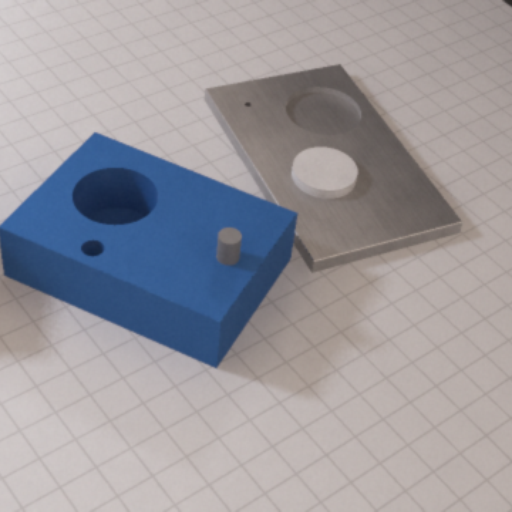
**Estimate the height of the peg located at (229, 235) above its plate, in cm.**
roughly 1.6 cm

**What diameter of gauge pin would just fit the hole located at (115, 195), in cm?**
roughly 4.6 cm

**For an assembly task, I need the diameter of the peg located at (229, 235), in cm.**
roughly 1.2 cm

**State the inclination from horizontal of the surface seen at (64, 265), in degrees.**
roughly 90°

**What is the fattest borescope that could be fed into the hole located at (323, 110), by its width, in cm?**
roughly 5.1 cm

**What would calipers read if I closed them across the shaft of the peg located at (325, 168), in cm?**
roughly 4.0 cm

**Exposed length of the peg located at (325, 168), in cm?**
roughly 0.7 cm

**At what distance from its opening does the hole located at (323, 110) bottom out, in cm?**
roughly 0.4 cm

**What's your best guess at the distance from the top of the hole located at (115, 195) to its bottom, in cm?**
roughly 3.1 cm

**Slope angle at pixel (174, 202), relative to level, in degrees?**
roughly 0°

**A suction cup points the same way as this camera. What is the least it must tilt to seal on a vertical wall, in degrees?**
roughly 46°

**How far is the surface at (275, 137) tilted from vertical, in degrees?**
roughly 90°

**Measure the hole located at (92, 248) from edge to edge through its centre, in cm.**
roughly 1.2 cm

